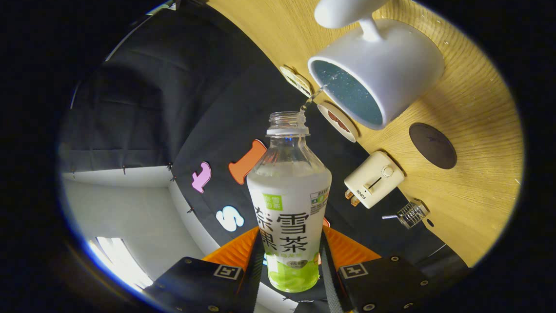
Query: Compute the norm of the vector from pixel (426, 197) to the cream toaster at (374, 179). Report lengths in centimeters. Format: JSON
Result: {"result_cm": 16.6}
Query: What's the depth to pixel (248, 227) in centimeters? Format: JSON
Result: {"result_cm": 87.0}
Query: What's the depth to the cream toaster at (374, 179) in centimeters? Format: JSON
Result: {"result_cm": 34.0}
